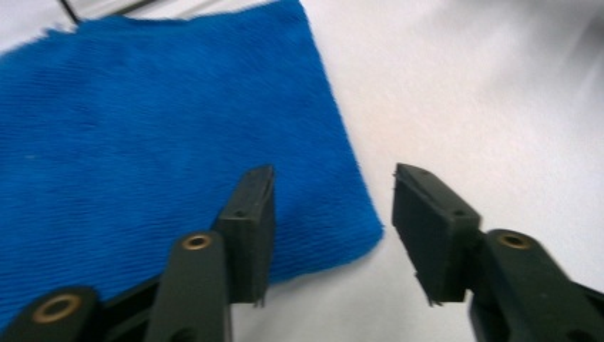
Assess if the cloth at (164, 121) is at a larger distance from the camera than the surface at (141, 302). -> Yes
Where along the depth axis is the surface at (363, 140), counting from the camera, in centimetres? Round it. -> It's 17 cm away.
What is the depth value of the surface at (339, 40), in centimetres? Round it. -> Somewhere near 21 cm.
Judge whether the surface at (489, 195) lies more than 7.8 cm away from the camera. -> Yes
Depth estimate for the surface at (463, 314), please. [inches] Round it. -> Somewhere near 5 in.
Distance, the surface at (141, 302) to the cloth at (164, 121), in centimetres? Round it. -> It comes to 11 cm.
